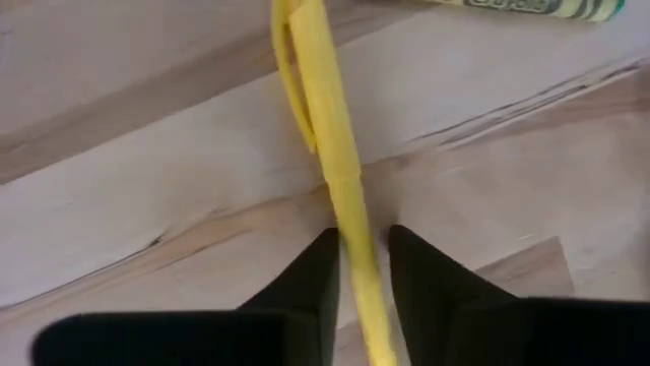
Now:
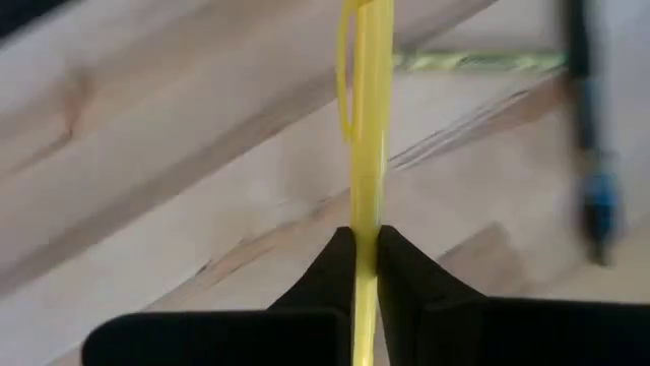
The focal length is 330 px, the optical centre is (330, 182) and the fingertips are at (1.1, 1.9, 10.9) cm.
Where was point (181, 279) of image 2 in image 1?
[123, 253]
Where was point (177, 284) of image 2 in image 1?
[114, 256]
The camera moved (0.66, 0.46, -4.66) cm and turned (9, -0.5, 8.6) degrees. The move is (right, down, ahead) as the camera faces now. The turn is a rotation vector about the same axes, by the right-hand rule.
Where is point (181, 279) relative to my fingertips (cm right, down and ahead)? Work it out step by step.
Match in image 1: (123, 253)
Lens distortion: small
Without the rotation = (123, 253) rotated by (-9, 0.5, -8.6) degrees = (133, 341)
Disparity in y = 341 - 279 = 62 px
Pixels from centre = 341 - 182 = 159 px
Depth = (focal length · move down - pixels from centre · move ahead) / disparity = (330 · 0.46 - 159 · (-4.66)) / 62 = (151.8 - (-740.94)) / 62 = 892.74 / 62 = 14.4 cm
Right of the camera = (x - centre x) · depth / focal length = (181 - 330) · 14.4 / 330 = -6.5 cm
Down from the camera = (y - centre y) · depth / focal length = (279 - 182) · 14.4 / 330 = 4.2 cm
From the fingertips = (right, down, depth) - fingertips = (-6.5, 4.2, 14.4) - (1.1, 1.9, 10.9) = (-7.6, 2.3, 3.5) cm
Would closing now pinch that exact spot? no
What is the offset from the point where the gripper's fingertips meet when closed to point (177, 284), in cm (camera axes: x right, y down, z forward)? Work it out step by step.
Match in image 1: (114, 256)
Lens distortion: small
Without the rotation = (114, 256) rotated by (-9, 0.5, -8.6) degrees = (124, 346)
Disparity in y = 346 - 284 = 62 px
Pixels from centre = 346 - 182 = 164 px
Depth = (focal length · move down - pixels from centre · move ahead) / disparity = (330 · 0.46 - 164 · (-4.66)) / 62 = (151.8 - (-764.24)) / 62 = 916.04 / 62 = 14.8 cm
Right of the camera = (x - centre x) · depth / focal length = (177 - 330) · 14.8 / 330 = -6.9 cm
Down from the camera = (y - centre y) · depth / focal length = (284 - 182) · 14.8 / 330 = 4.6 cm
From the fingertips = (right, down, depth) - fingertips = (-6.9, 4.6, 14.8) - (1.1, 1.9, 10.9) = (-8.0, 2.7, 3.9) cm
Would closing now pinch that exact spot? no
